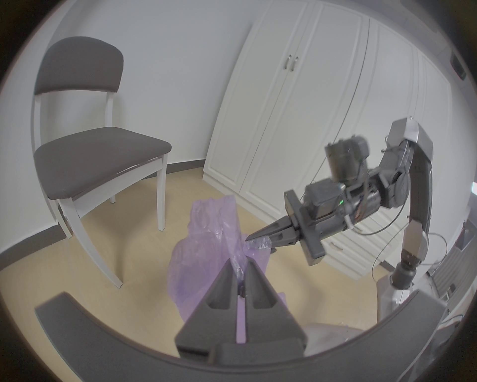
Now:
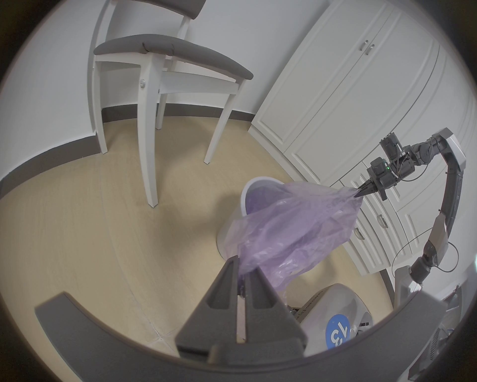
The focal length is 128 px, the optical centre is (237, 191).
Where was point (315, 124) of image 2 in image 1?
[258, 159]
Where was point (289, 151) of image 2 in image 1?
[243, 190]
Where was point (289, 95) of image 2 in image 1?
[229, 137]
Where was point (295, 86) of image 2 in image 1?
[232, 127]
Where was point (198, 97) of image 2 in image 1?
hidden
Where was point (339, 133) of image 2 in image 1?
[283, 161]
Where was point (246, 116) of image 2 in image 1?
[198, 163]
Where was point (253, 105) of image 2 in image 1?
[202, 150]
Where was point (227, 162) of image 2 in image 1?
[182, 222]
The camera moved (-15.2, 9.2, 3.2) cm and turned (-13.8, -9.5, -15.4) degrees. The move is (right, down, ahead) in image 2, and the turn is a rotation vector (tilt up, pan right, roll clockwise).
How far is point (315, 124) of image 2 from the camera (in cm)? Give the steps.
Match in image 1: (258, 159)
Lens distortion: too large to triangulate
Estimated depth: about 69.2 cm
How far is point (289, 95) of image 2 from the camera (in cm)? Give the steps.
Match in image 1: (229, 137)
Lens distortion: too large to triangulate
Estimated depth: about 73.3 cm
